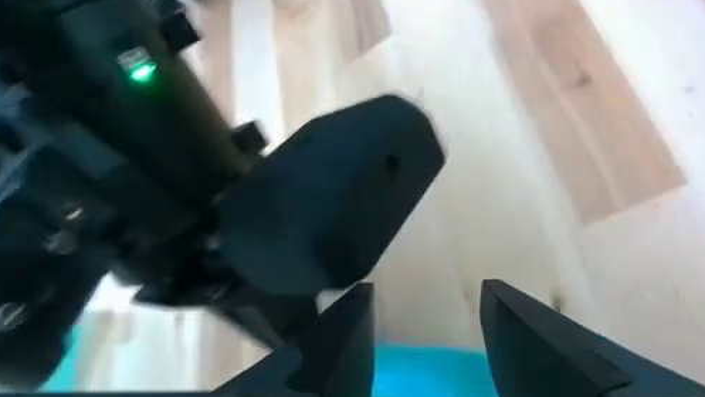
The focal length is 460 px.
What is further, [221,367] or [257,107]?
[257,107]

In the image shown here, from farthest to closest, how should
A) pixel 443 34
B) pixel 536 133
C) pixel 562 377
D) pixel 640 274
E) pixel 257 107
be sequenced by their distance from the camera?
pixel 257 107
pixel 443 34
pixel 536 133
pixel 640 274
pixel 562 377

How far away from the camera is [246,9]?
346 mm

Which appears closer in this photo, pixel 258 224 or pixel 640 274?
pixel 258 224

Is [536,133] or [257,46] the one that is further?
[257,46]

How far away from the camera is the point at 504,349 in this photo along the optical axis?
0.086m

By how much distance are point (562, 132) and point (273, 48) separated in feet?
0.671

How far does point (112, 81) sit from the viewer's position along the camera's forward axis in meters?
0.113

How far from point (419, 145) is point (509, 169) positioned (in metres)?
0.083

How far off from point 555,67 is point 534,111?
0.064 feet

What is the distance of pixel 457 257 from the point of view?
176mm

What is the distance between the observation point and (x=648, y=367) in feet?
0.195

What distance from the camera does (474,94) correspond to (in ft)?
0.650

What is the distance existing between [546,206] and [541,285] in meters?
0.029

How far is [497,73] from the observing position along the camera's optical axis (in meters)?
0.195

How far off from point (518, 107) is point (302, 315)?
0.392ft

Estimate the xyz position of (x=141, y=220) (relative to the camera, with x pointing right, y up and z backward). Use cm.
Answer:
(-5.4, -0.6, -12.0)

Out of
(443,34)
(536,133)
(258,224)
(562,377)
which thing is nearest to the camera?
(562,377)

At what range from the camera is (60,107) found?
0.358ft

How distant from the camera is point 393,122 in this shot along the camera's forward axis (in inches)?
3.99

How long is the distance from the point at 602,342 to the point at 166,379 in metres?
0.261

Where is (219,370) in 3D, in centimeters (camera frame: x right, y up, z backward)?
(-7.0, -9.1, -24.3)

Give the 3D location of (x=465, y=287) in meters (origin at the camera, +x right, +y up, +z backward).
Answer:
(0.043, -0.033, -0.170)
